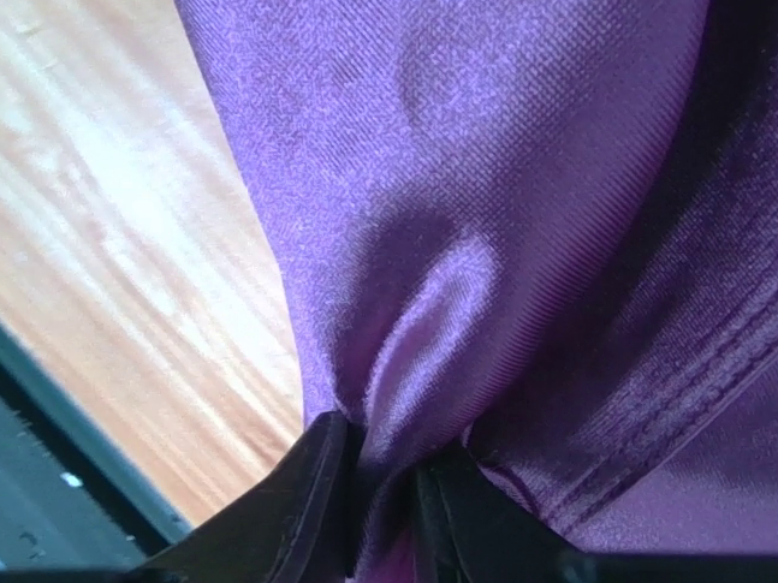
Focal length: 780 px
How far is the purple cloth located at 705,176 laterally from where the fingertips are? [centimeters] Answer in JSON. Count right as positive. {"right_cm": 4.2}
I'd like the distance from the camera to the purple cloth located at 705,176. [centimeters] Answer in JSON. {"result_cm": 9.9}
